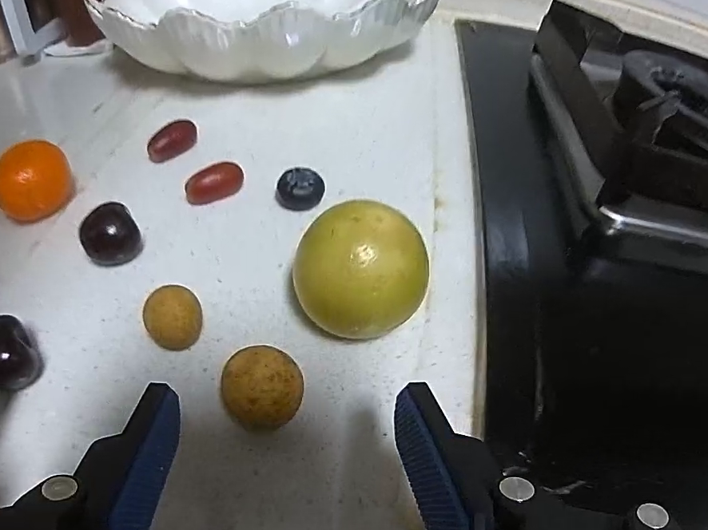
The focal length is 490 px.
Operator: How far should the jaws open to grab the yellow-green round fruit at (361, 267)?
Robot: Roughly 0.046 meters
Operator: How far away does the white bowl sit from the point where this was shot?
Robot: Roughly 0.261 meters
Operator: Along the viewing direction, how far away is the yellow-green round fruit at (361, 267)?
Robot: Roughly 0.154 meters
